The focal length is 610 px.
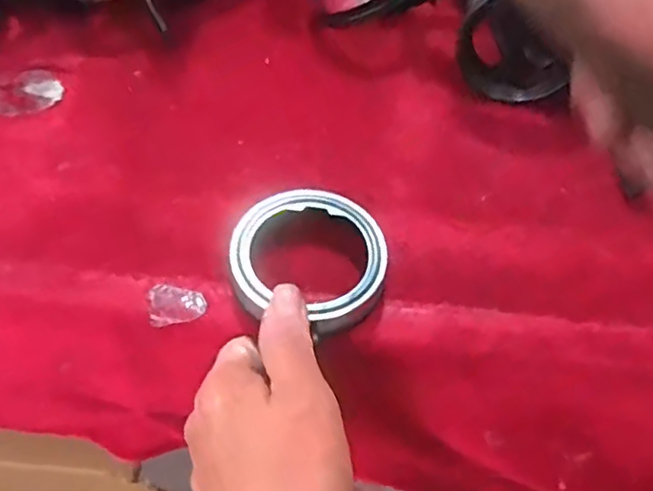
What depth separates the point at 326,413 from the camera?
224 mm

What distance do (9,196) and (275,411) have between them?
0.616ft

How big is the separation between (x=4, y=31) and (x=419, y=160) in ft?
0.88

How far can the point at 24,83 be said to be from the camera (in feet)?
1.17

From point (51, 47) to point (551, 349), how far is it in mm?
332

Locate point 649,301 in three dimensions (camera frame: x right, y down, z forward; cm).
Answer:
(15.4, 2.7, 29.2)

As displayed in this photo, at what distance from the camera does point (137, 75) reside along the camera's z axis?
0.36 m

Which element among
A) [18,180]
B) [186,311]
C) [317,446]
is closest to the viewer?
[317,446]

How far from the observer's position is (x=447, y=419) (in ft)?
1.04

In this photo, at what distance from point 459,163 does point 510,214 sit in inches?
1.63

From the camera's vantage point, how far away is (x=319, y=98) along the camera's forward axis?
1.193 ft

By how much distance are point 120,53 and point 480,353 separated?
271 millimetres

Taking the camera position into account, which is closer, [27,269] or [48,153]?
[27,269]

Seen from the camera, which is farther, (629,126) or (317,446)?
(317,446)

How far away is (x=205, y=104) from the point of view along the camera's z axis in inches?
13.99

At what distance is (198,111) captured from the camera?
0.35 m

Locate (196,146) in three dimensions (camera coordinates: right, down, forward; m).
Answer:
(-0.071, -0.053, 0.337)

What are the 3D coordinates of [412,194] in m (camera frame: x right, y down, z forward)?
(0.045, -0.026, 0.324)

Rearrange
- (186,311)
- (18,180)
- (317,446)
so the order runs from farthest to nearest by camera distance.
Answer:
(18,180), (186,311), (317,446)

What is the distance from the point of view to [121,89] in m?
0.36

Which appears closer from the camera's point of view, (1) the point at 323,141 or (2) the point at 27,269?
(2) the point at 27,269

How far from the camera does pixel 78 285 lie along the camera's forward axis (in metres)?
0.28

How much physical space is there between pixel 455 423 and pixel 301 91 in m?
0.21
